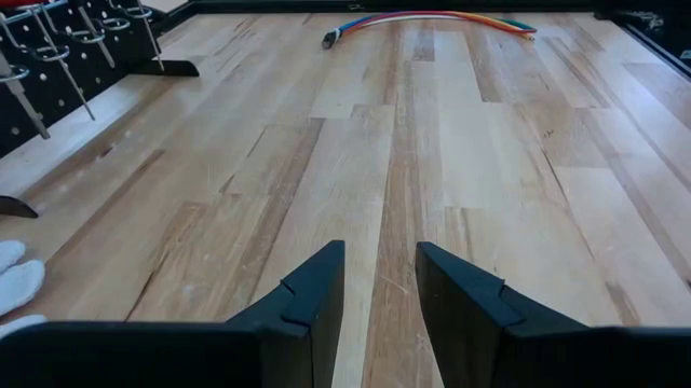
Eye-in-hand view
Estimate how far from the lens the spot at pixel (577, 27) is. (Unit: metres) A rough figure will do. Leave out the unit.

0.53

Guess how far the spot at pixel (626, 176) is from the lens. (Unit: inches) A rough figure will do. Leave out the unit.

11

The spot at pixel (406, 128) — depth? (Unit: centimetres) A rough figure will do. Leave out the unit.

34

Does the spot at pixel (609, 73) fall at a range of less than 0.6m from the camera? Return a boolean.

True

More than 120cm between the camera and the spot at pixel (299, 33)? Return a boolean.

False

